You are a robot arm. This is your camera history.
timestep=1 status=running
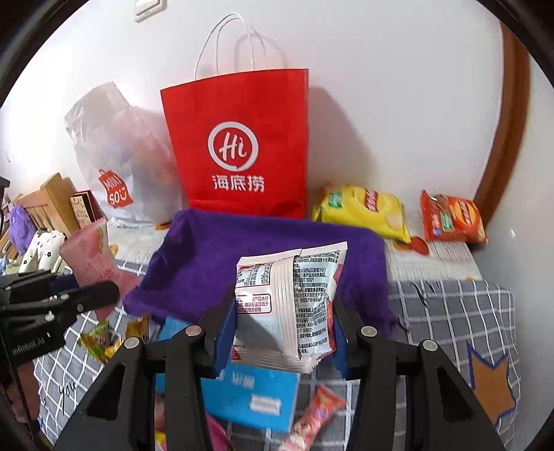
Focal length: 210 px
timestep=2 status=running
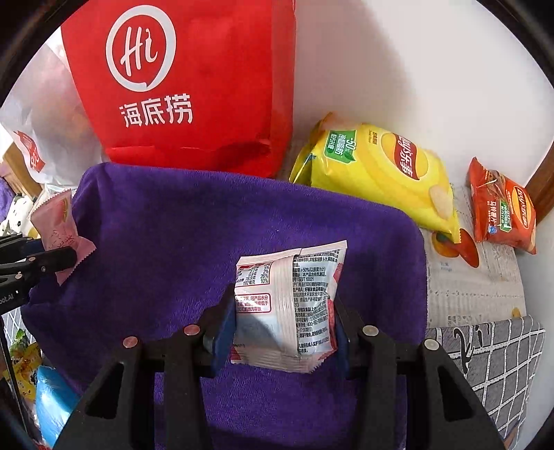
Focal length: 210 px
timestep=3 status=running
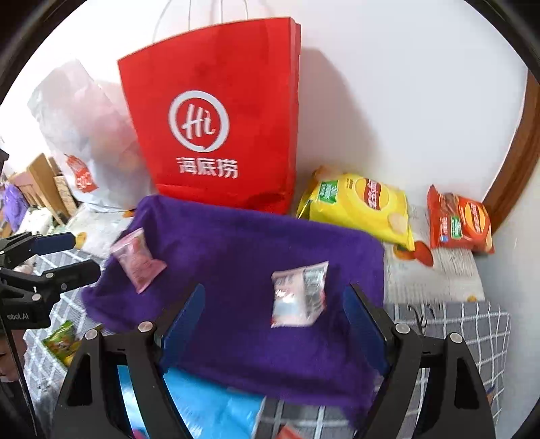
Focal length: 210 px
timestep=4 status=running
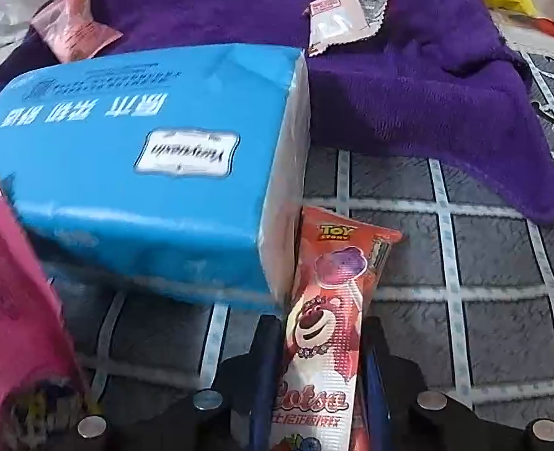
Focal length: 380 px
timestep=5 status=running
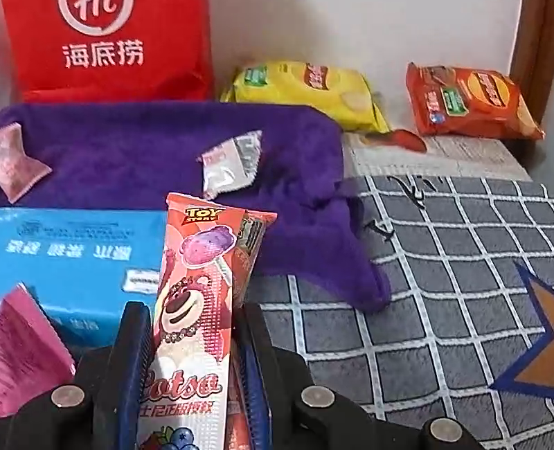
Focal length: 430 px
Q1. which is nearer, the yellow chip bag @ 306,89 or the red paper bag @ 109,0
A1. red paper bag

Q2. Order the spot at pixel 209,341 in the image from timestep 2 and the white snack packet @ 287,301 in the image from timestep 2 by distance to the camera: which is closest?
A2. spot at pixel 209,341 in the image from timestep 2

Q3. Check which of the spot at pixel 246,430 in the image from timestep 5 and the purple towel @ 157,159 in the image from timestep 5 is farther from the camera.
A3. purple towel @ 157,159 in the image from timestep 5

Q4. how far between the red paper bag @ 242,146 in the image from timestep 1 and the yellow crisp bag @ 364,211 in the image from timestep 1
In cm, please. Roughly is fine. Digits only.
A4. 24

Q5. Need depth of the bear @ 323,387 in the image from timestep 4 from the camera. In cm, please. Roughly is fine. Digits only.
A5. 9

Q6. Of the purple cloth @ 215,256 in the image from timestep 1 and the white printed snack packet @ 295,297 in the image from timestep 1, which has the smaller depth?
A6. white printed snack packet

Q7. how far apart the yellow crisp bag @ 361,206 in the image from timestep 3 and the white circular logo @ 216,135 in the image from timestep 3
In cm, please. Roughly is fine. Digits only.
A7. 22

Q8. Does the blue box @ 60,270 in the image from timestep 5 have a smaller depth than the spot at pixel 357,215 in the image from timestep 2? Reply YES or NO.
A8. NO

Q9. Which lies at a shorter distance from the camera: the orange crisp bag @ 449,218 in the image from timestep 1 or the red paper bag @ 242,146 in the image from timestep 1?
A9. red paper bag

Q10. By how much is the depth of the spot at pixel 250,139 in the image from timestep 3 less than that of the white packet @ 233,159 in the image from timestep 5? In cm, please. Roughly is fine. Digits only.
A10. 14

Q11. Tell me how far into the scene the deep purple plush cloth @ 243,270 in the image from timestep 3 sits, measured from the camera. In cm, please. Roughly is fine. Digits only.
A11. 26

